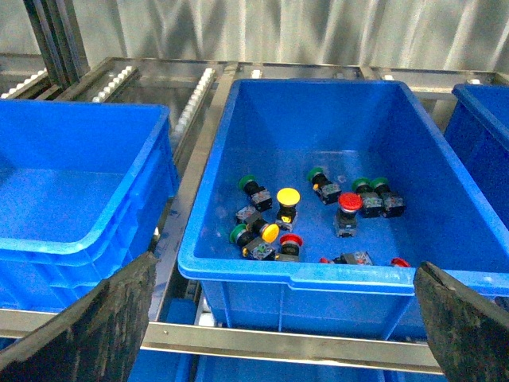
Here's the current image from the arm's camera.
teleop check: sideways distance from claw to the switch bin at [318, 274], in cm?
Right by 5.6 centimeters.

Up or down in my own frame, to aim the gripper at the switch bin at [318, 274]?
Down.

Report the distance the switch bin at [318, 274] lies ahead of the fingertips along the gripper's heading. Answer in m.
0.156 meters.

